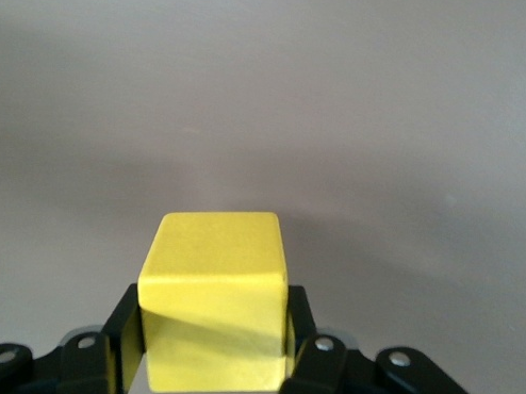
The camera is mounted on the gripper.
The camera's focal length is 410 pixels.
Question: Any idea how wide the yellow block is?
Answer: I'd estimate 49 mm.

